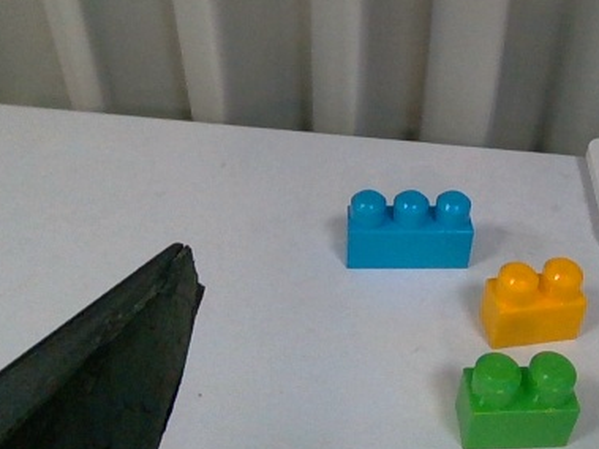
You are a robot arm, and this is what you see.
**The arm must reach the green brick at (x=511, y=405), starting from the blue brick at (x=410, y=234); which direction across the image is that, right or left? Answer in JSON.**
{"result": "right"}

**In this photo, which edge of the blue brick at (x=410, y=234) faces toward the green brick at (x=511, y=405): right or left? Answer in JSON.**
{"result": "right"}

**If the image were displayed upside down on a monitor, which of the green brick at (x=511, y=405) or the blue brick at (x=410, y=234) would a viewer see further up the screen? Answer in JSON.**
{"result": "the green brick"}

